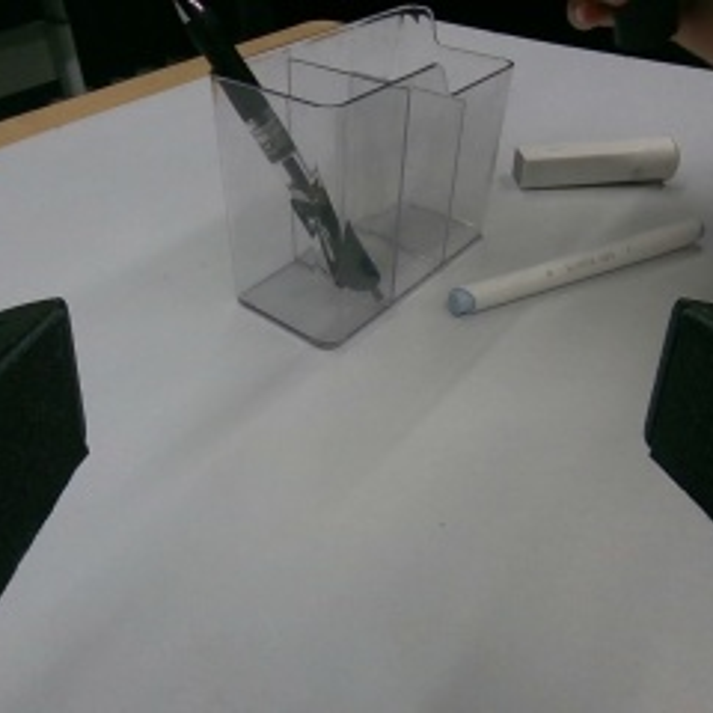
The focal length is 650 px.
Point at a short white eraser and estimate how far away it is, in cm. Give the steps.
Position in the image: (595, 161)
Edges: (515, 169), (678, 158)
Span in the image = √((678 - 515)² + (169 - 158)²) = 163 px
True span ≈ 9.2 cm
Distance = focal length × true span / span in the image = 650 × 9.2 / 163 = 36.7 cm
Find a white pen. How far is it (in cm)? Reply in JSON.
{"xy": [577, 268], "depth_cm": 29.8}
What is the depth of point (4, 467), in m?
0.07
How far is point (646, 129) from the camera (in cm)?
43.9
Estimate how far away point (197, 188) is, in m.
0.38
